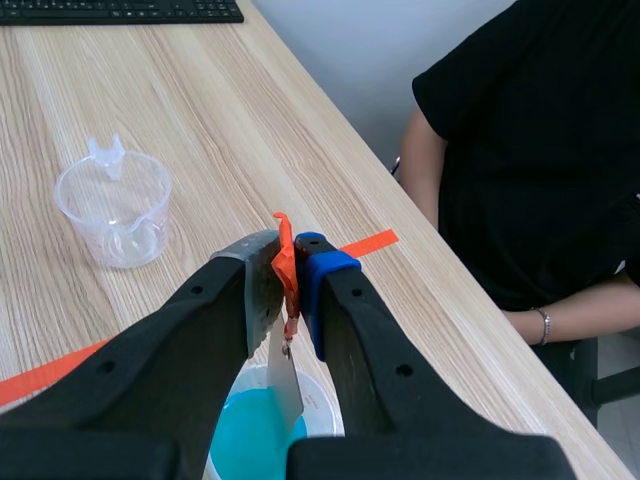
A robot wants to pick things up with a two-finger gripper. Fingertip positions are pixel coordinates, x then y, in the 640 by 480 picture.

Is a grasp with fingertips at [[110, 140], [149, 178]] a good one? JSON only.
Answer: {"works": false, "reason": "finger_hits_object"}

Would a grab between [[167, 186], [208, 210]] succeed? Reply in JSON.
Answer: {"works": false, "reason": "finger_hits_object"}

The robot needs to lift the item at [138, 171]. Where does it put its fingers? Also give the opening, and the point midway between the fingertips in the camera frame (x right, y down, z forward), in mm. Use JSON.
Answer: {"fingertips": [[139, 211], [183, 236]], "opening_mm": 48, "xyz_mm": [-153, -13, 364]}

